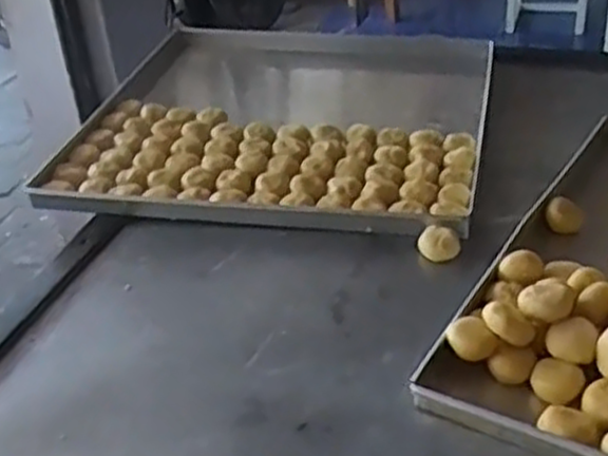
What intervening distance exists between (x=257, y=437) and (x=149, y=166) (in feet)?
1.39

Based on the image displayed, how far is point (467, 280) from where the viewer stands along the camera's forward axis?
2.552 feet

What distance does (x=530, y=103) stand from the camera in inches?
42.15

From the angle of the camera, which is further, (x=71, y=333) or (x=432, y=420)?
(x=71, y=333)

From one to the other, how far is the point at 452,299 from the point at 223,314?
8.32 inches

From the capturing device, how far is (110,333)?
2.426 feet

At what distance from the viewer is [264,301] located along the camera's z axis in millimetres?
768

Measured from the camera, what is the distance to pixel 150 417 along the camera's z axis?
2.151 ft

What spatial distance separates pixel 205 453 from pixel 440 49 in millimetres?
772

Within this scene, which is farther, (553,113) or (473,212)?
(553,113)

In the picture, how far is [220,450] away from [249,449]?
0.02 m

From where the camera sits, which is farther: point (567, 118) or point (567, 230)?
point (567, 118)

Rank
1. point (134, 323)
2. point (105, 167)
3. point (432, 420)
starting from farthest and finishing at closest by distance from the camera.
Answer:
point (105, 167)
point (134, 323)
point (432, 420)

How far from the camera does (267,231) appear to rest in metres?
0.85

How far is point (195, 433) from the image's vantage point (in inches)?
25.23

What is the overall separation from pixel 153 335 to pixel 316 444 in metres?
0.19

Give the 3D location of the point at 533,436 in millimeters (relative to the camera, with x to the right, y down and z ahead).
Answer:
(164, 149, 592)

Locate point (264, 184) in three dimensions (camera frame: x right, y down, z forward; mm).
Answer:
(-44, -48, 908)

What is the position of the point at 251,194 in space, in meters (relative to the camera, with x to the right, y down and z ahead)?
(-0.057, -0.036, 0.894)

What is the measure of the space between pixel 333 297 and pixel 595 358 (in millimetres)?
237

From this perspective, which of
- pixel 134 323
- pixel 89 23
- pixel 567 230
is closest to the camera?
pixel 134 323

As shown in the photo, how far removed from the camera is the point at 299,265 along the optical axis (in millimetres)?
806

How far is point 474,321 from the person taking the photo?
0.68 metres
